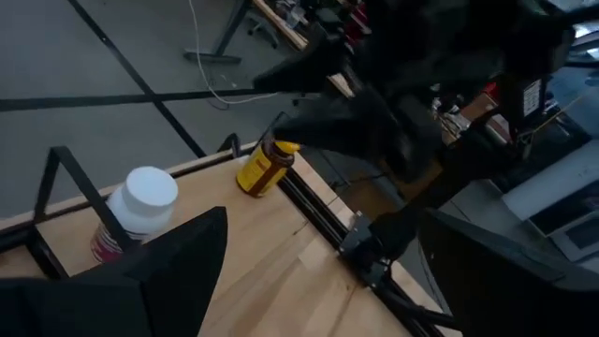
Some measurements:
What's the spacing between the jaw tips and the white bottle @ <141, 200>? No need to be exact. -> ~248 mm.
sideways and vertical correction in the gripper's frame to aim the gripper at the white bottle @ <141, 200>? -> Left: 166 mm / down: 72 mm.
